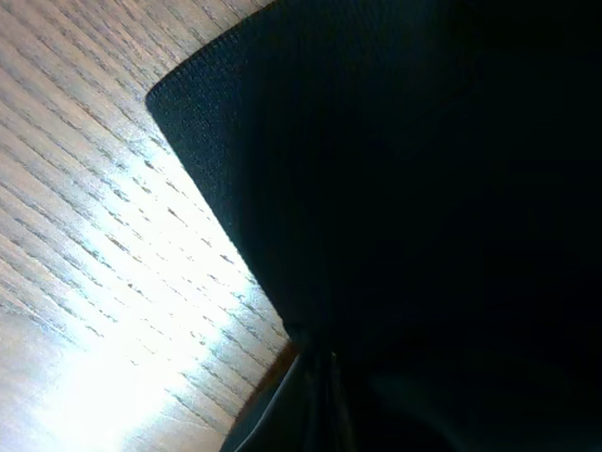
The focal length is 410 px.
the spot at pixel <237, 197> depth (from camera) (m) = 0.104
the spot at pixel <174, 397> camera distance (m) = 0.132
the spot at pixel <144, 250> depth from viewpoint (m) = 0.113
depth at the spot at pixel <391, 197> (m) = 0.099
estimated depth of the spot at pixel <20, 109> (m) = 0.101
